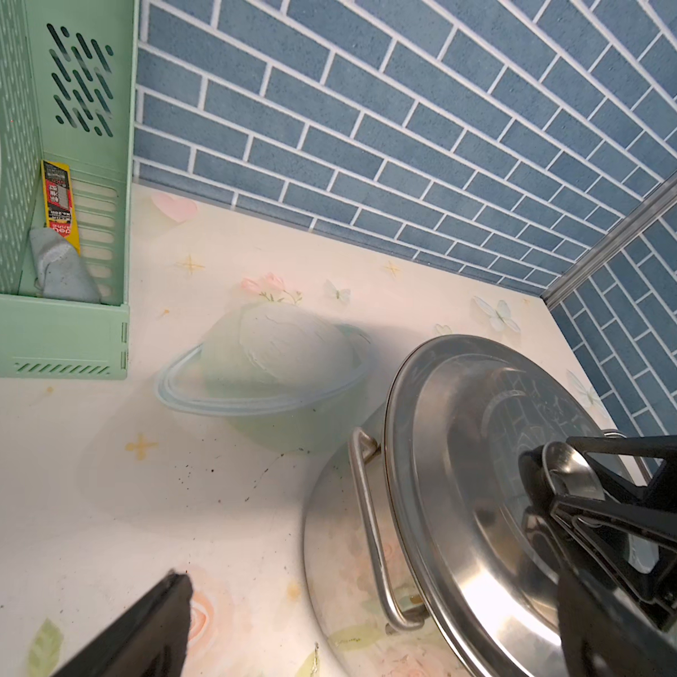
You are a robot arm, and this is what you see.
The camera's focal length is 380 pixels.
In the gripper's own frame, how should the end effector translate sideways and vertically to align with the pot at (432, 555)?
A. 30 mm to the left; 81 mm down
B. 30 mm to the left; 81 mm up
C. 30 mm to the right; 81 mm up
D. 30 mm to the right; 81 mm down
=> D. 30 mm to the right; 81 mm down
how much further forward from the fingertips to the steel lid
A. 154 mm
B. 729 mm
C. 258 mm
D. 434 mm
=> A. 154 mm
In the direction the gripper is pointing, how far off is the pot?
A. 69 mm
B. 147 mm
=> A. 69 mm
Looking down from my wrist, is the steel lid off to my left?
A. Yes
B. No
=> B. No
